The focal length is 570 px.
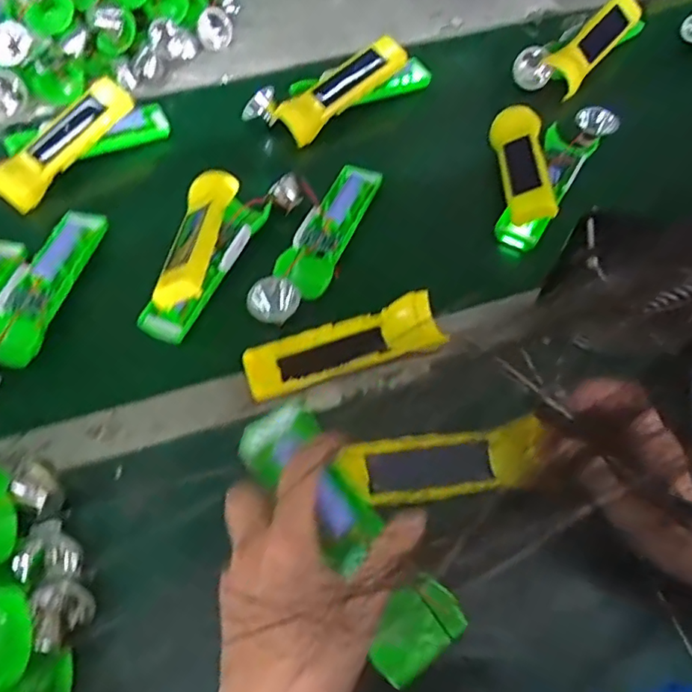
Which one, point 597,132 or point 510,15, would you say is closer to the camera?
point 597,132

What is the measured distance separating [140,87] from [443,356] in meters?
0.499

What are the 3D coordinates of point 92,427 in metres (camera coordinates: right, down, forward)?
(-0.200, 0.064, 0.445)

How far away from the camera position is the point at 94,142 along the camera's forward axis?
23.45 inches

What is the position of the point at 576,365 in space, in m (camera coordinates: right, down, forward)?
(0.195, 0.017, 0.478)

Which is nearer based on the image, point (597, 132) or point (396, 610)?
point (396, 610)

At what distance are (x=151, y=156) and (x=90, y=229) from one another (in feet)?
0.470

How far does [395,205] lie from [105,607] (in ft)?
1.439

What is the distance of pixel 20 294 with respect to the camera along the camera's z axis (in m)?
0.486

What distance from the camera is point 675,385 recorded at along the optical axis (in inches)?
18.80

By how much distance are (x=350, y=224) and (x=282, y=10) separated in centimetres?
43.3

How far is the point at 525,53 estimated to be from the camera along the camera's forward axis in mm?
641

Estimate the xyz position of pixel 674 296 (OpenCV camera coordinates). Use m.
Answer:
(0.230, -0.035, 0.395)

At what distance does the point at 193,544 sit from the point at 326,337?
0.627 feet

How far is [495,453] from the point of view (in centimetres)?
41.1

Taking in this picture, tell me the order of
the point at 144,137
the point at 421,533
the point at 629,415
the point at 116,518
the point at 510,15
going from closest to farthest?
the point at 421,533
the point at 629,415
the point at 116,518
the point at 144,137
the point at 510,15

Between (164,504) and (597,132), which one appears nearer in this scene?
(164,504)

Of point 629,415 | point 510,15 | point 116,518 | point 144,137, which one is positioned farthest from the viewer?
point 510,15

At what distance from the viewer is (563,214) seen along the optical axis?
510 mm

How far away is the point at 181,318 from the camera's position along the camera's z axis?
482mm

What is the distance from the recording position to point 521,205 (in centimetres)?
52.6

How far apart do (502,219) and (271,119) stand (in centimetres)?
27.5

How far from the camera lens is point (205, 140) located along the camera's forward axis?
0.645m
